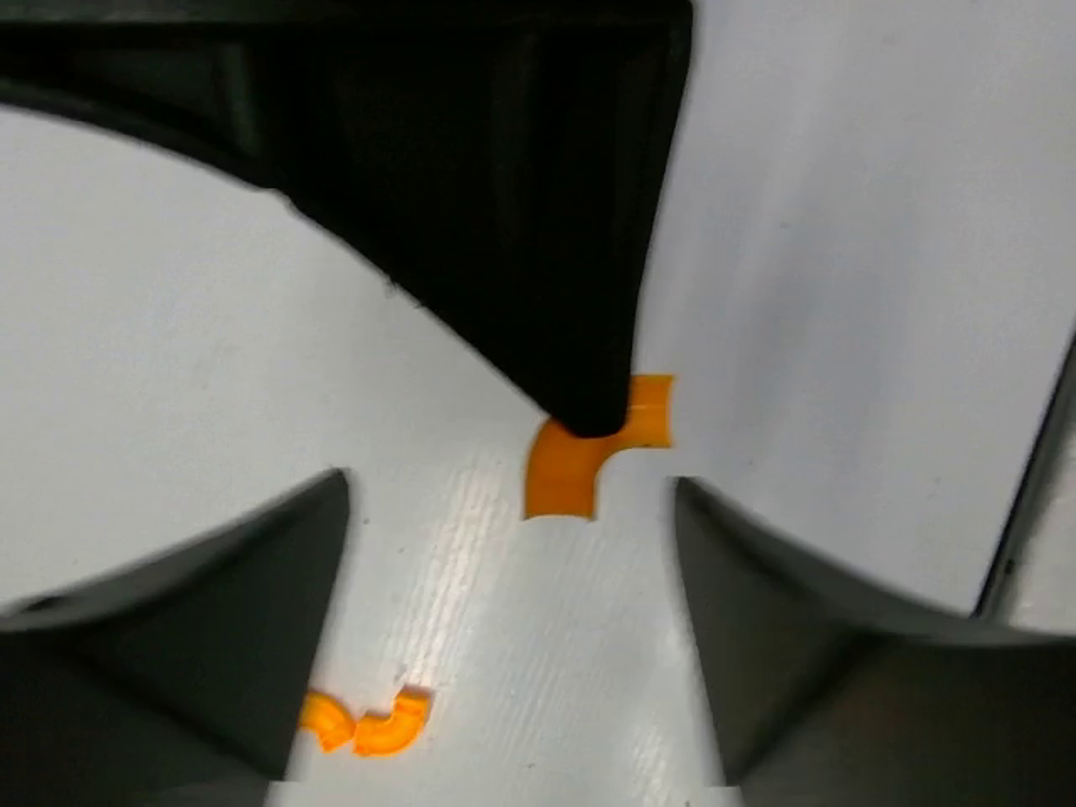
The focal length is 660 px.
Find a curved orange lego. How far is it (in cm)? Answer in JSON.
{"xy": [382, 735], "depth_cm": 31.7}
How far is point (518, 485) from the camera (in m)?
0.316
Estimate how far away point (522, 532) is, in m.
0.316
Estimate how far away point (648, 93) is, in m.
0.096
